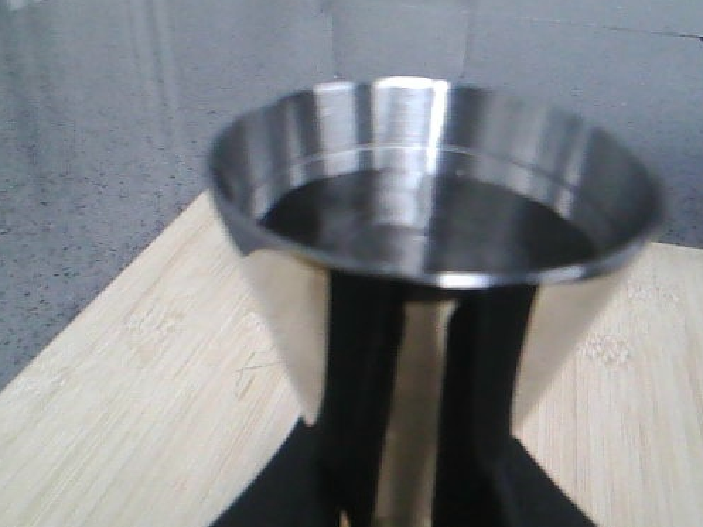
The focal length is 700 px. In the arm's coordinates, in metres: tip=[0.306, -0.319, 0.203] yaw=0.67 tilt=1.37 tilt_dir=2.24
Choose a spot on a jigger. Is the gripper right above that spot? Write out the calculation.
Jigger: pixel (434, 233)
Where the gripper would land: (400, 446)
Gap right in the picture ≈ 0.004 m
Gap up in the picture ≈ 0.002 m
Picture right, in the arm's axes = (cos(yaw), sin(yaw)) = (cos(0.67), sin(0.67)) = (0.784, 0.621)
Picture up, in the arm's axes = (-sin(yaw), cos(yaw)) = (-0.621, 0.784)
Move = gap right × picture right + gap up × picture up = 0.004 × (0.784, 0.621) + 0.002 × (-0.621, 0.784) = (0.002, 0.004) m
Goal = tip + move = (0.306, -0.319) + (0.002, 0.004) = (0.308, -0.315) m
Length of the move = √(0.002² + 0.004²) = 0.004 m
Lined up (within 0.02 m)? 0.004 < 0.02, so yes
